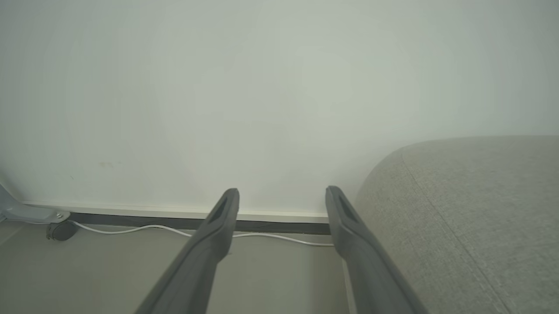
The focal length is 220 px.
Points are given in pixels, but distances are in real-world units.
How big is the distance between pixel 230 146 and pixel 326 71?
242 millimetres

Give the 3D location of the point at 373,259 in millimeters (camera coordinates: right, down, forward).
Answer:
(30, 27, 68)

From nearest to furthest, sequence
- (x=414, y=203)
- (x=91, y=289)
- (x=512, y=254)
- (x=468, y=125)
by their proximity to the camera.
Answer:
(x=512, y=254) → (x=414, y=203) → (x=468, y=125) → (x=91, y=289)

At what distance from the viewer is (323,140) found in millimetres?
445

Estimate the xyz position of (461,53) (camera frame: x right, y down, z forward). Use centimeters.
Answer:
(29.5, -19.4, 33.2)

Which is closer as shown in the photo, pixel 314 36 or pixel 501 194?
pixel 501 194

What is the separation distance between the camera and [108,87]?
0.417 metres

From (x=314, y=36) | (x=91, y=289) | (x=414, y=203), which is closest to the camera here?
(x=414, y=203)

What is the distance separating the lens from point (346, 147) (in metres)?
0.449

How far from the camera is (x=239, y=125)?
44.2cm

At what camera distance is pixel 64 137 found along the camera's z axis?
0.492m

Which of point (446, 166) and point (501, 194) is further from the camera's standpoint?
point (446, 166)

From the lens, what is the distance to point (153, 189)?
1.854 ft

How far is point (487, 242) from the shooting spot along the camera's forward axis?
5.55 inches

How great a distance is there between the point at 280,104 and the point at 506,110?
0.415 m

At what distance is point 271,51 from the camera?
36.0 centimetres

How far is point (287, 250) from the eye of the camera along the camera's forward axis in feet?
1.829

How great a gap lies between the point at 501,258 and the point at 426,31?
0.347m

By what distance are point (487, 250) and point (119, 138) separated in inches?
24.52

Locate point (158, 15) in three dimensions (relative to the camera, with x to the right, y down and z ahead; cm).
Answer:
(-19.7, -26.1, 34.4)

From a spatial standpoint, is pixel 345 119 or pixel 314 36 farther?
pixel 345 119

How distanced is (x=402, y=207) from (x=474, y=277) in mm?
90

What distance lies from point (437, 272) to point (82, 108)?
0.646 meters
